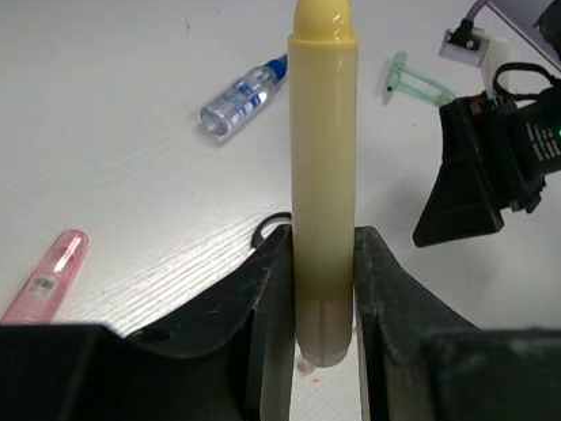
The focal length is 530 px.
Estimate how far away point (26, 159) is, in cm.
41.7
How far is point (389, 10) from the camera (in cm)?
70.9
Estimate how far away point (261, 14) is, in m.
0.61
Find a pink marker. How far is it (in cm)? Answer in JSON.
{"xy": [34, 306], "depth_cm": 34.8}
